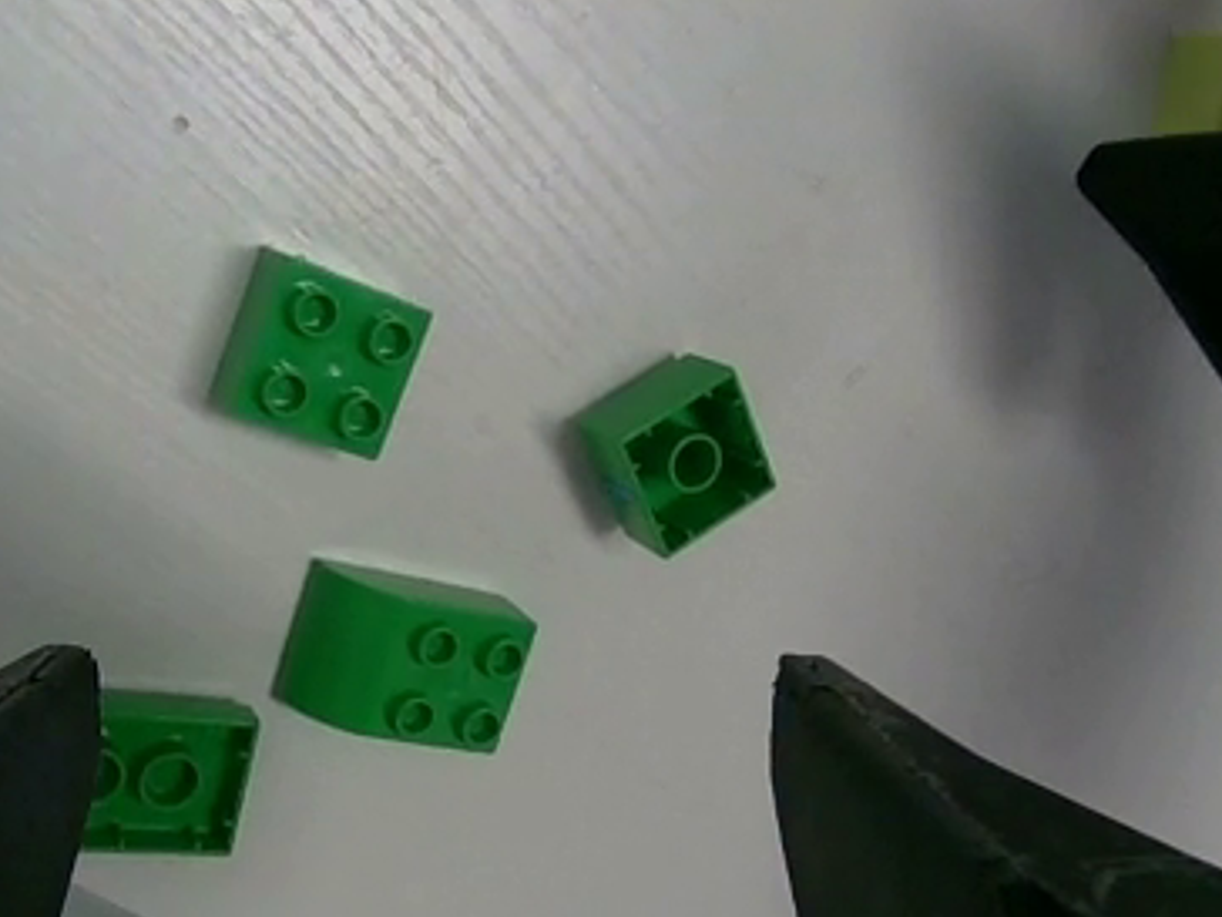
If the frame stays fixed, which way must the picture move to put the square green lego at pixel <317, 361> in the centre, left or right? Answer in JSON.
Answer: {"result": "right"}
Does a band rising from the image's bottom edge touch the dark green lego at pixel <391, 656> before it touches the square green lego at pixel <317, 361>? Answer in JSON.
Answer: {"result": "yes"}
